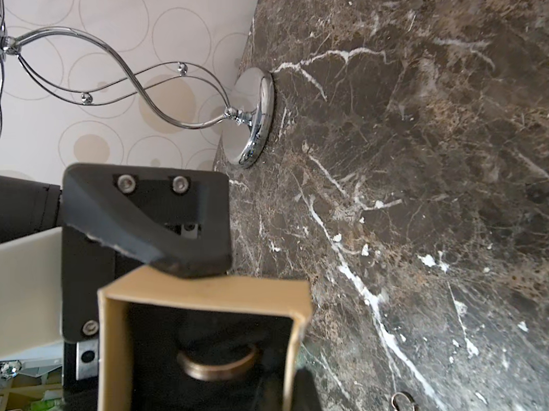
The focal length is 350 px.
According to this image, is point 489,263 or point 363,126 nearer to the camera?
point 489,263

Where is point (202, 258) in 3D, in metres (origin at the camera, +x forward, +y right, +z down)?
(0.100, -0.020, 0.014)

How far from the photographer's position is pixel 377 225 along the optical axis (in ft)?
0.964

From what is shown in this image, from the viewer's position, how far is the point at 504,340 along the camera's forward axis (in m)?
0.199

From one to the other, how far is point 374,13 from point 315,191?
0.173 metres

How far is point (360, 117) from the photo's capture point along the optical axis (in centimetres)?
32.8

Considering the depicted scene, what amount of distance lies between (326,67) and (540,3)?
8.46 inches

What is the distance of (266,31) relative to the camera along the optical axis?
54.3 cm

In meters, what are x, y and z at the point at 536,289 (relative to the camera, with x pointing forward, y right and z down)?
(0.188, 0.143, 0.043)

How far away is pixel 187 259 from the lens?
98 millimetres

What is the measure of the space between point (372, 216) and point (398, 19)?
165mm

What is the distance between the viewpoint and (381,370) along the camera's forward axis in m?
0.273

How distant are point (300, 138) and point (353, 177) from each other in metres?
0.111

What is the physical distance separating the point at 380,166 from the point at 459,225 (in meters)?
0.087

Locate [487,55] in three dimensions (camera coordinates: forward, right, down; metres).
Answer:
(0.226, 0.143, -0.094)

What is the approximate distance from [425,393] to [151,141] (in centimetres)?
60.6

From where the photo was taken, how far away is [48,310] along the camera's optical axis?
0.156m

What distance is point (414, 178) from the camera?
0.266 m

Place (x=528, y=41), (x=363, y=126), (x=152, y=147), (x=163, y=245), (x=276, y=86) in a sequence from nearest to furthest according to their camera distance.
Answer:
(x=163, y=245), (x=528, y=41), (x=363, y=126), (x=276, y=86), (x=152, y=147)

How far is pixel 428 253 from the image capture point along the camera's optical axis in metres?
0.249

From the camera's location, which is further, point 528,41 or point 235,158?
point 235,158

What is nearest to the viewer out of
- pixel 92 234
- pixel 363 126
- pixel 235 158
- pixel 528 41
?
pixel 92 234

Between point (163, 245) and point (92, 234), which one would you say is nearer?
point (163, 245)
